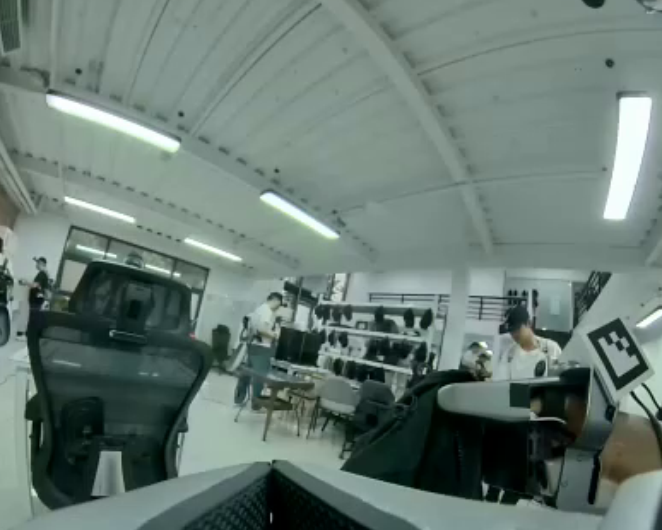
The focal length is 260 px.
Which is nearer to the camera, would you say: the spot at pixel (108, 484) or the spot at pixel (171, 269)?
The spot at pixel (108, 484).
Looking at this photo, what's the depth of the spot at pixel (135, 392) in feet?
Approximately 2 ft.
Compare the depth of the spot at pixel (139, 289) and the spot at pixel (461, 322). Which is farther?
The spot at pixel (461, 322).
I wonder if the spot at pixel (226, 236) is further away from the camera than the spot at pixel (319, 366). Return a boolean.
True
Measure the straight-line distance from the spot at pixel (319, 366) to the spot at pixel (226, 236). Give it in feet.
Approximately 10 ft.
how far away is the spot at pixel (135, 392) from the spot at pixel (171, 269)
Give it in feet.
Approximately 16 ft.
